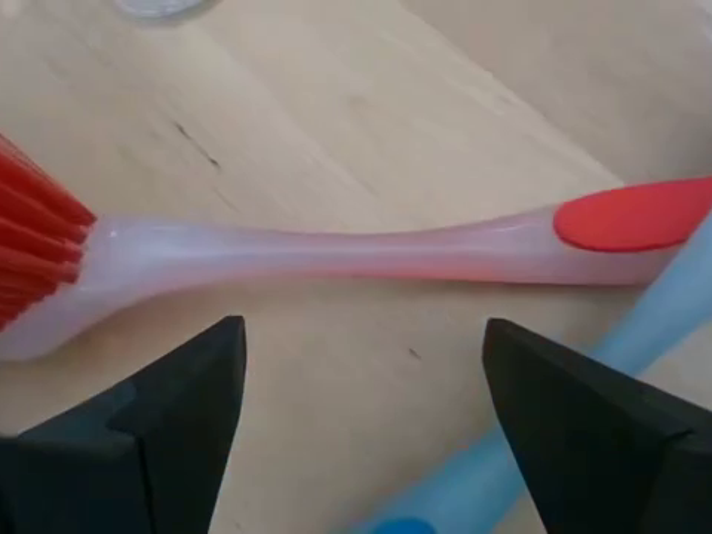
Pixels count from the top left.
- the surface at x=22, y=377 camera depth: 14.2cm
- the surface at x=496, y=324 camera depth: 10.8cm
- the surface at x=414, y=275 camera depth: 12.5cm
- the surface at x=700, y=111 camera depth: 12.9cm
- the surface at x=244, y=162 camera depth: 14.6cm
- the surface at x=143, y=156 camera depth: 15.2cm
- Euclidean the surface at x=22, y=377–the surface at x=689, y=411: 16.6cm
